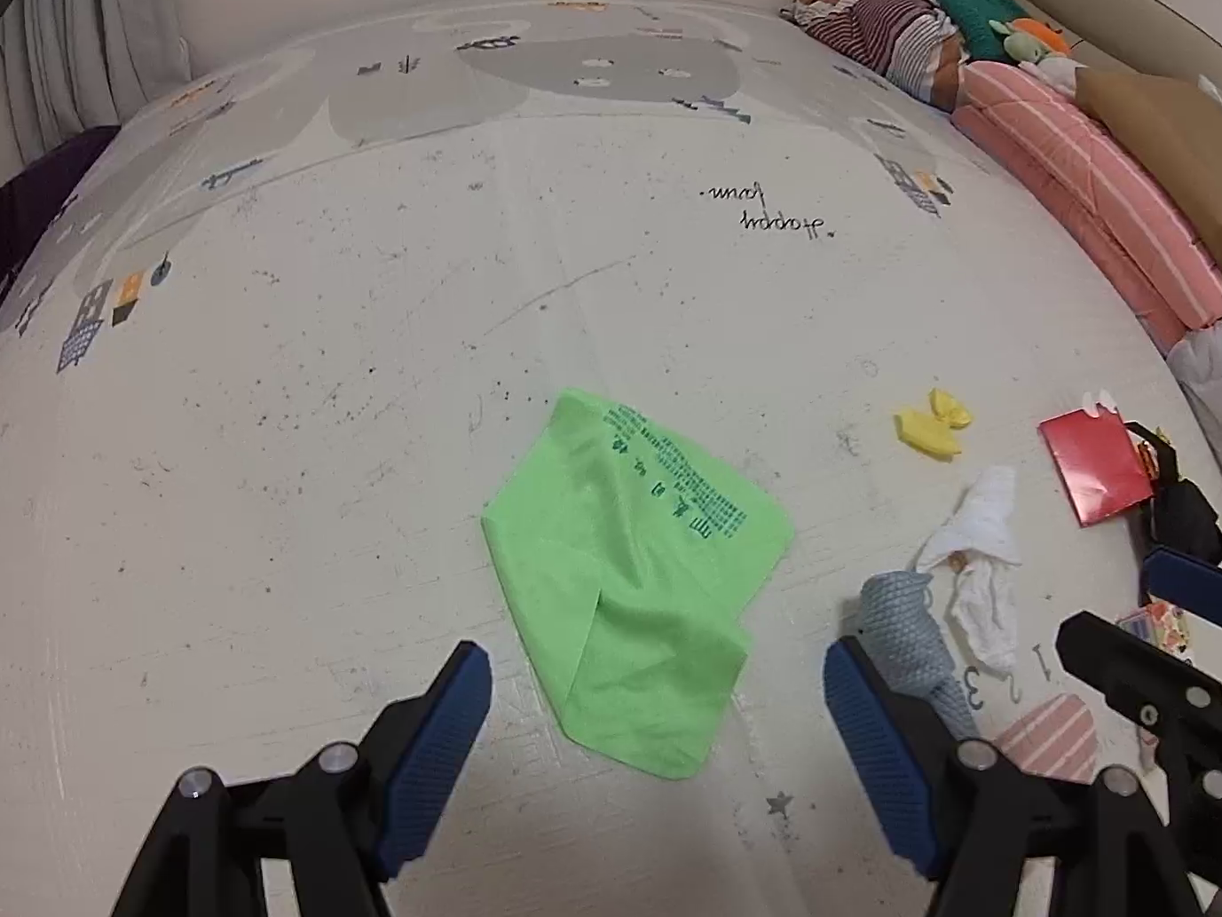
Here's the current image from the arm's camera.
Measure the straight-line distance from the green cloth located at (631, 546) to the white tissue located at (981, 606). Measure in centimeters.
Best guess: 19.7 cm.
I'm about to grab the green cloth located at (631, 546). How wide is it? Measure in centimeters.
About 12.4 cm, judging by the image.
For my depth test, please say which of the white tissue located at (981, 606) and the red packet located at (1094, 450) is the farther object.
I think the red packet.
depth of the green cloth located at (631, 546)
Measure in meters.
0.238 m from the camera.
